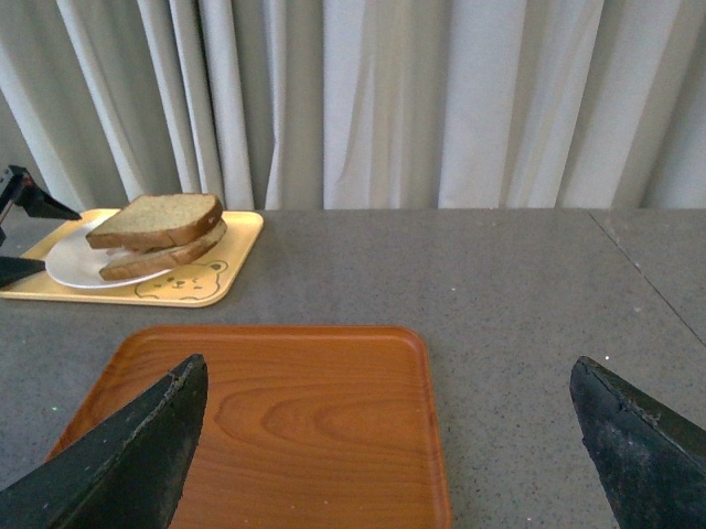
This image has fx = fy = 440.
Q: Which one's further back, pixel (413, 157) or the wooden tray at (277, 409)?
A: Pixel (413, 157).
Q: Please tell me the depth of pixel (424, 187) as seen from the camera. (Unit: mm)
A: About 698mm.
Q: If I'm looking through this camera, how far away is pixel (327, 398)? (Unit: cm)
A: About 39cm.
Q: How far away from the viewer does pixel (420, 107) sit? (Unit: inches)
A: About 25in.
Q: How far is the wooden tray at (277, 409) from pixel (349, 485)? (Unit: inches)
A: About 4in.
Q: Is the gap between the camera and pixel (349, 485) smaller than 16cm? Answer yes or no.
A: No.
